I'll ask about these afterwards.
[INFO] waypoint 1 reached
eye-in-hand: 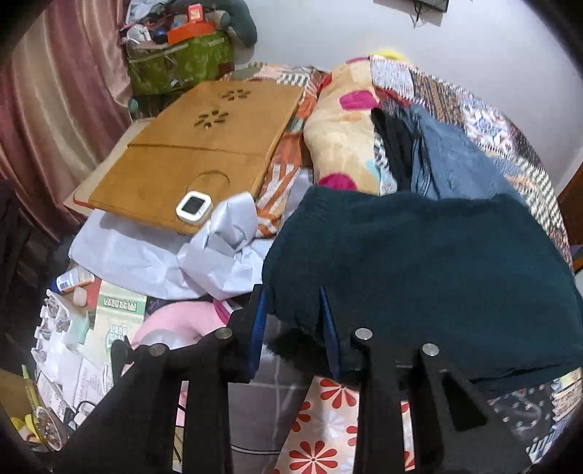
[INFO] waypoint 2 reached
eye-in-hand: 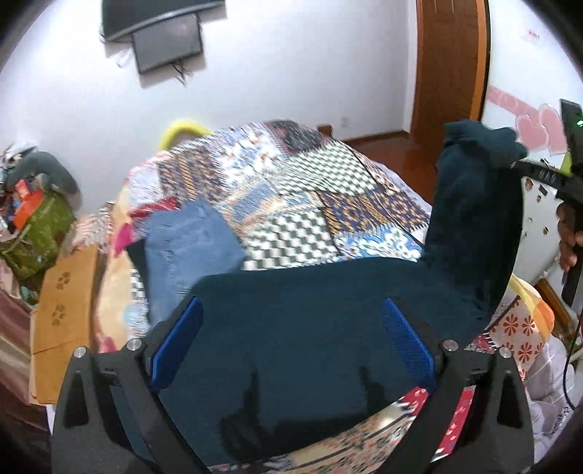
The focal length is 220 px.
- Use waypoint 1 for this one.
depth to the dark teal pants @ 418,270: 12.3 cm
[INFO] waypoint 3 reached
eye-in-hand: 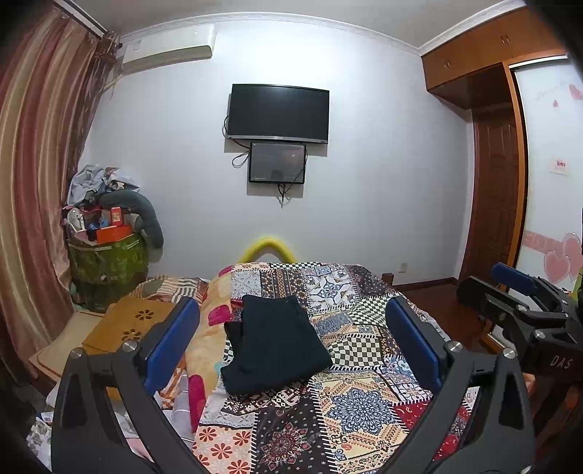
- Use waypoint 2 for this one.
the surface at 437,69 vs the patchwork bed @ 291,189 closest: the patchwork bed @ 291,189
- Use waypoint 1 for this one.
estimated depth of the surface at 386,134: 37.8 cm
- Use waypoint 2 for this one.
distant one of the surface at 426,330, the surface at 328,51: the surface at 328,51
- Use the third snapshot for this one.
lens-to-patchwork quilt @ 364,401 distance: 32.6 cm
